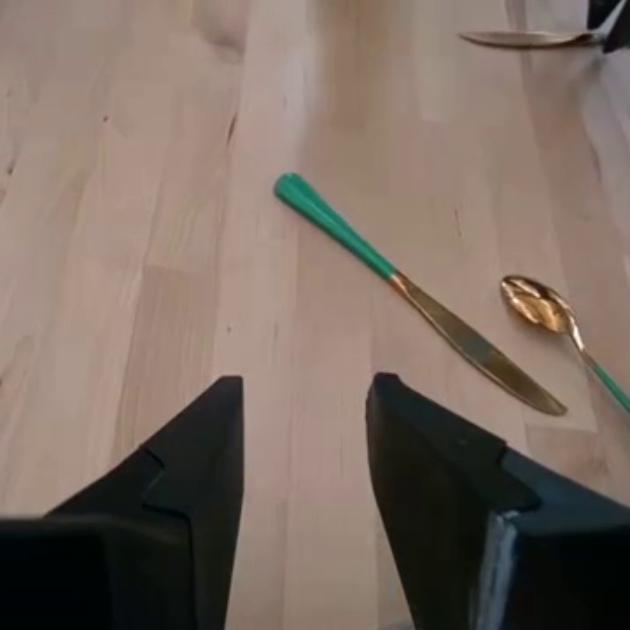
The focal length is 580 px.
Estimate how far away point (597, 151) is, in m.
0.453
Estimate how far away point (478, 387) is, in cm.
34.2
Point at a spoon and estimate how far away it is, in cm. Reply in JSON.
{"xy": [531, 298], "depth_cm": 37.0}
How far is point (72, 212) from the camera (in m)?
0.359
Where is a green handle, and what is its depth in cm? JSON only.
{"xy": [294, 191], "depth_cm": 38.5}
